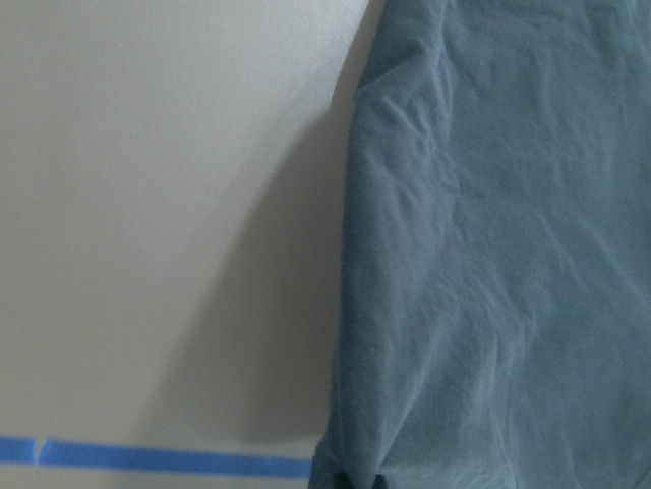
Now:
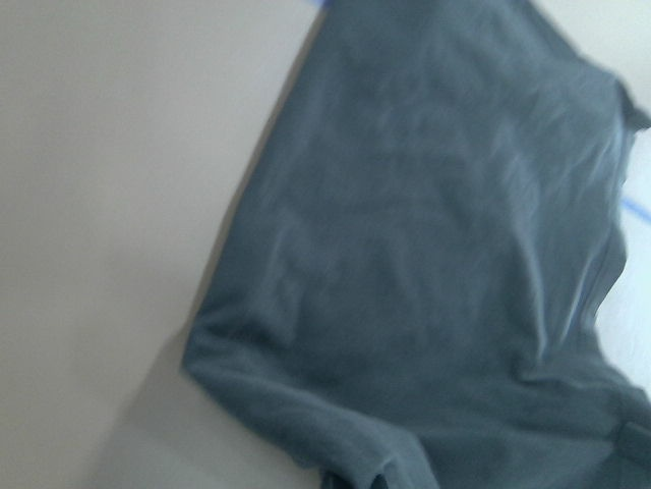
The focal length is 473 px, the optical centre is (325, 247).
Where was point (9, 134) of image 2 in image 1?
out of view
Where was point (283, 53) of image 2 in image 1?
out of view
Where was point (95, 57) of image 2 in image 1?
out of view
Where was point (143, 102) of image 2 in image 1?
out of view
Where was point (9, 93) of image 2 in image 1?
out of view
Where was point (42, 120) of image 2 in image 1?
out of view
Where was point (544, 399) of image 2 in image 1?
out of view
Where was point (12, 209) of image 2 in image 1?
out of view
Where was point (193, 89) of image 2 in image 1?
out of view
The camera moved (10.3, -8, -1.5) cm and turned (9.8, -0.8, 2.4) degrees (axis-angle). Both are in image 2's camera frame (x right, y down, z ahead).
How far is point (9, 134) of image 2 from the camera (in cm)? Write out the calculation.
Match in image 1: out of view, so can't triangulate
Depth by eye ≈ 23.2 cm
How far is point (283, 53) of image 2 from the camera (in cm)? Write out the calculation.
Match in image 1: out of view, so can't triangulate
Depth by eye ≈ 30.5 cm
